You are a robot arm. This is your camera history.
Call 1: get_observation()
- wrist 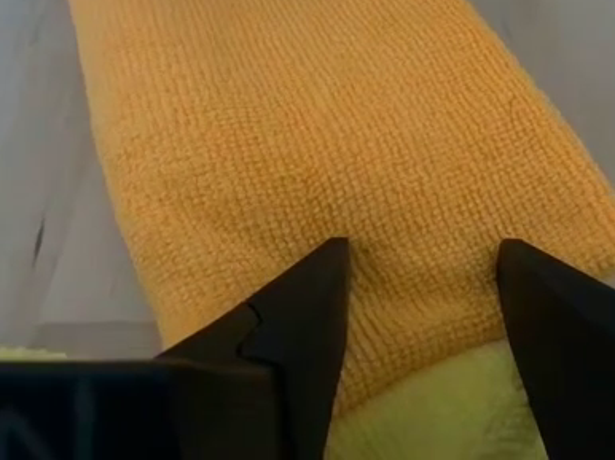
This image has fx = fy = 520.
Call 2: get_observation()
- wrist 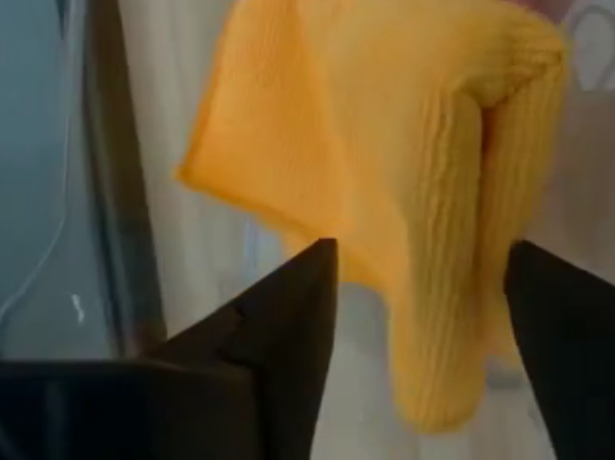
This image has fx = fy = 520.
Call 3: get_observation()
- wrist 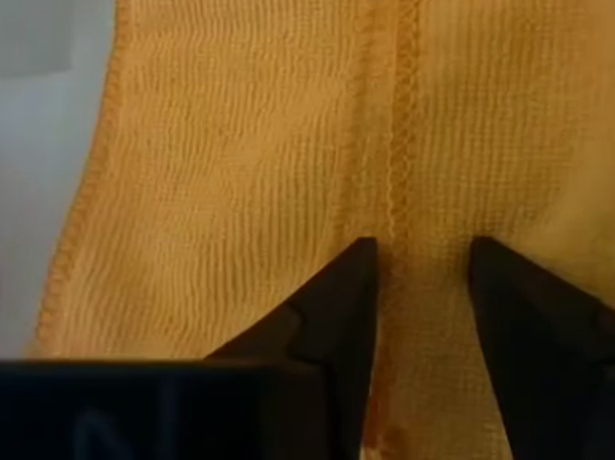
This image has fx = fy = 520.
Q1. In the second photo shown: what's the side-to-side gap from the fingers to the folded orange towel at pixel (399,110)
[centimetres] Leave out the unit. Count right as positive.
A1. -0.7

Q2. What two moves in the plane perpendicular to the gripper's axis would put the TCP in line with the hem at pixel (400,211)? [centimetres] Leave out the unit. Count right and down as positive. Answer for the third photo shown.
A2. (-0.7, -1.0)

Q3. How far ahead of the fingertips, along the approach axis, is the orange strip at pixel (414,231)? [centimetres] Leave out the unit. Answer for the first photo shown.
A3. 0.5

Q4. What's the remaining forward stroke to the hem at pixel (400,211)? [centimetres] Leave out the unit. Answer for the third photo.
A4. 0.6

